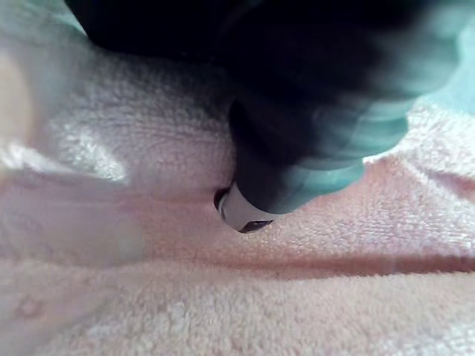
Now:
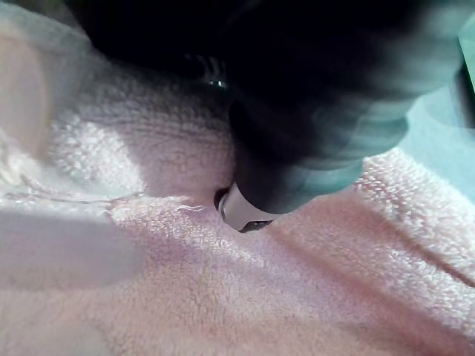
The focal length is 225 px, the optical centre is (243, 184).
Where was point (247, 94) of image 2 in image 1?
on the gripper
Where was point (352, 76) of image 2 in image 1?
on the gripper
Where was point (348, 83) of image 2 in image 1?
on the gripper
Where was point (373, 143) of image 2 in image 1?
on the gripper
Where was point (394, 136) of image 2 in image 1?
on the gripper
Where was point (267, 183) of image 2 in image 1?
on the gripper
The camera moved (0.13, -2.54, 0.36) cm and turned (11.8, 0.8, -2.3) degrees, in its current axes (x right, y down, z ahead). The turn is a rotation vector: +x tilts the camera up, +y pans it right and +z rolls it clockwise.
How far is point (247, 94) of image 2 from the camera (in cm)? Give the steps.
In image 1: it moves with the camera, so can't triangulate
Depth by eye ≈ 6.7 cm
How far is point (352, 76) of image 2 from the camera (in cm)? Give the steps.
In image 1: it moves with the camera, so can't triangulate
Depth by eye ≈ 4.9 cm
